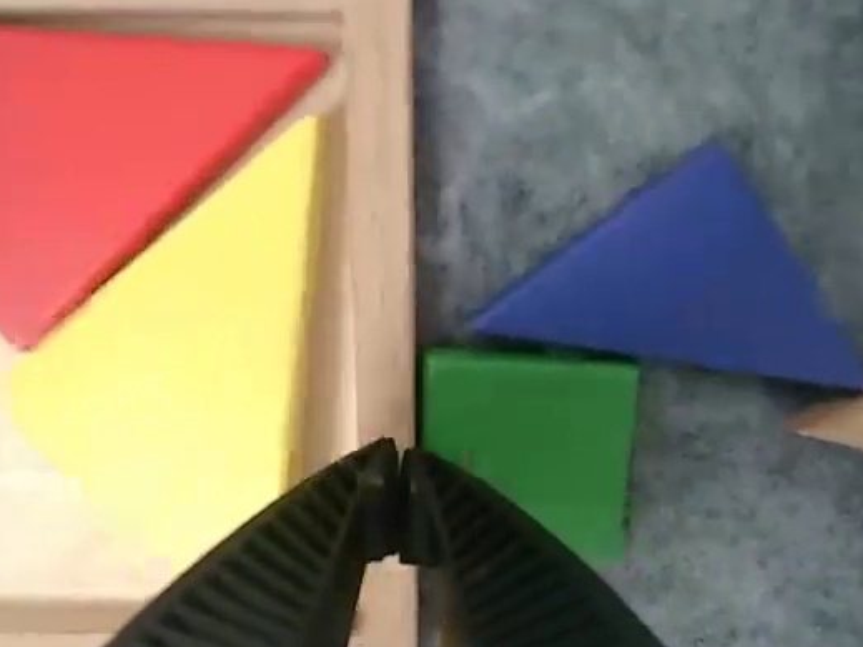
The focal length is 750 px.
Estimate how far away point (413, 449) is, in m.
0.121
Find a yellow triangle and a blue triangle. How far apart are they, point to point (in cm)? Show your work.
Yellow triangle: pixel (158, 398), depth ~ 13.0 cm
Blue triangle: pixel (687, 276), depth ~ 11.8 cm
Gap across the image ~ 8.9 cm
Depth gap = 13.0 - 11.8 = 1.2 cm
Straight-line distance = sqrt(gap across the image**2 + depth gap**2) = sqrt(8.9**2 + 1.2**2) = 9.0 cm
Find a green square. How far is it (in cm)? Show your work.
Pixel: (539, 426)
Edges: (426, 448), (628, 463)
Size in pixels = sqrt((628 - 426)**2 + (463 - 448)**2) = 203 px
Actual size ~ 3.4 cm
Distance from the camera = focal length * actual size / size in pixels = 750 * 3.4 / 203 = 12.6 cm
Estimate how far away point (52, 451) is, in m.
0.134
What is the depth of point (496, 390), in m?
0.124
